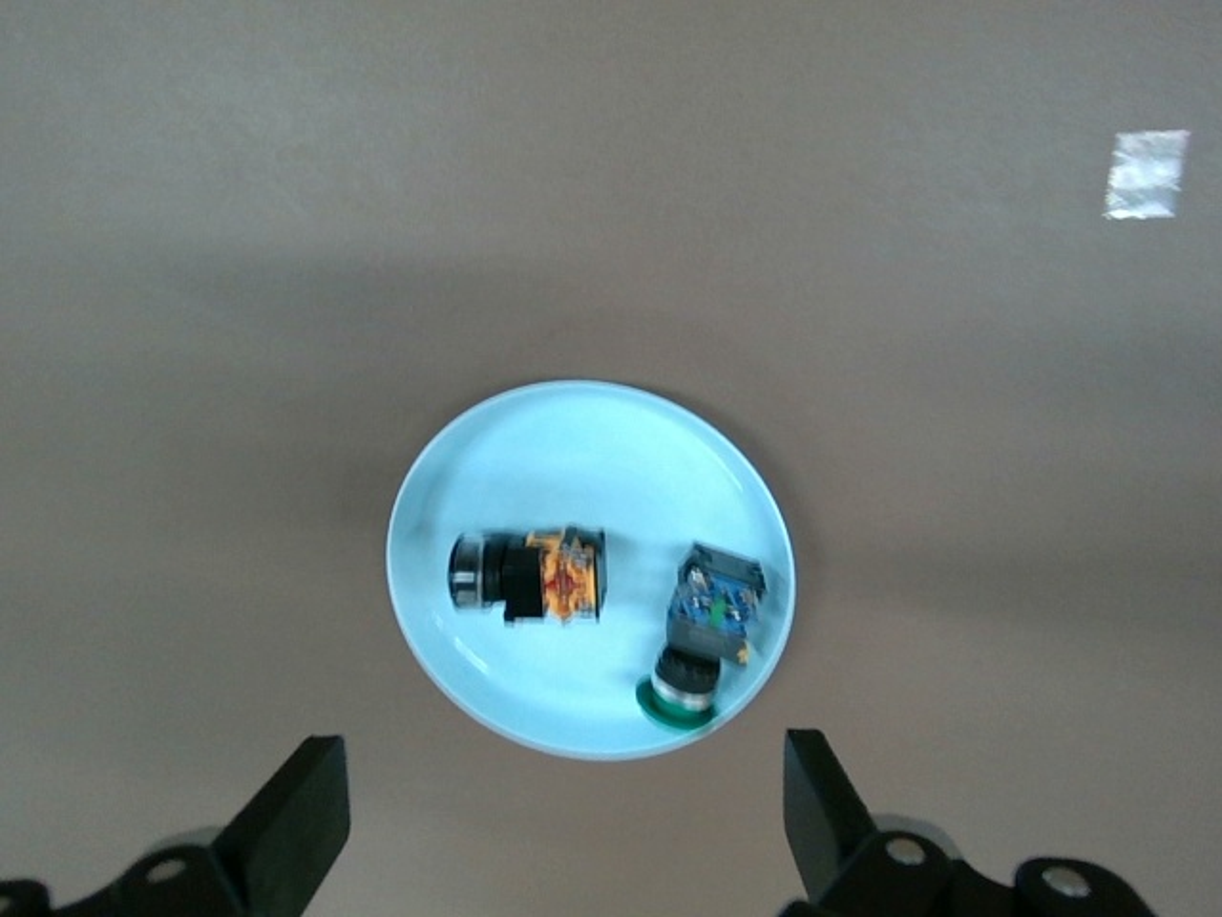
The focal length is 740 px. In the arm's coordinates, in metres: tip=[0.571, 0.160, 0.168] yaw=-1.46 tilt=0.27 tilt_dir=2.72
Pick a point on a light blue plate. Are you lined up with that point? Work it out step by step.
Light blue plate: at (608, 457)
Where the gripper would land: (646, 485)
Error right in the image ≈ -0.017 m
Error up in the image ≈ 0.012 m
Image right, in the arm's axes = (cos(yaw), sin(yaw)) = (cos(-1.46), sin(-1.46)) = (0.111, -0.994)
Image up, in the arm's axes = (-sin(yaw), cos(yaw)) = (0.994, 0.111)
Move = error right * image right + error up * image up = -0.017 * (0.111, -0.994) + 0.012 * (0.994, 0.111) = (0.010, 0.018) m
Goal = tip + move = (0.571, 0.160) + (0.010, 0.018) = (0.581, 0.178) m
Length of the move = sqrt(0.010^2 + 0.018^2) = 0.021 m
Lined up (within 0.02 m)? 0.021 >= 0.02, so no
